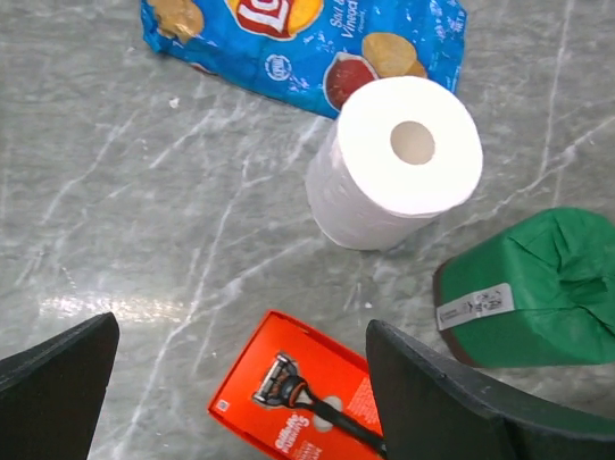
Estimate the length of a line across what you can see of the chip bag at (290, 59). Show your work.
Actual size ≈ 26.9 cm
Opposite edges: (181, 59), (462, 59)
Apparent size = 462 - 181 = 281 px
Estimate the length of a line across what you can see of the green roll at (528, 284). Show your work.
Actual size ≈ 10.7 cm
Opposite edges: (527, 219), (531, 366)
Apparent size = √((531 - 527)² + (366 - 219)²) = 147 px
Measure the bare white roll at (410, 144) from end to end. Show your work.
Actual size ≈ 14.1 cm
Opposite edges: (311, 208), (466, 110)
Apparent size = √((466 - 311)² + (208 - 110)²) = 183 px
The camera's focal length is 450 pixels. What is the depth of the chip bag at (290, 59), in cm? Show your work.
Depth = focal length × actual size / apparent size = 450 × 26.9 / 281 = 43.1 cm
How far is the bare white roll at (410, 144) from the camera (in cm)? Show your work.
Depth = focal length × actual size / apparent size = 450 × 14.1 / 183 = 34.7 cm
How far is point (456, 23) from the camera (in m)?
0.426
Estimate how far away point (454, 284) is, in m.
0.369
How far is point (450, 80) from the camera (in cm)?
42.8
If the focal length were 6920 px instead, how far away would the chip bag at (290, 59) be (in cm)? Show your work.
Depth = focal length × actual size / apparent size = 6920 × 26.9 / 281 = 662.4 cm
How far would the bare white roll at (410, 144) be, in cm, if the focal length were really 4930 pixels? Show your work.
Depth = focal length × actual size / apparent size = 4930 × 14.1 / 183 = 379.9 cm
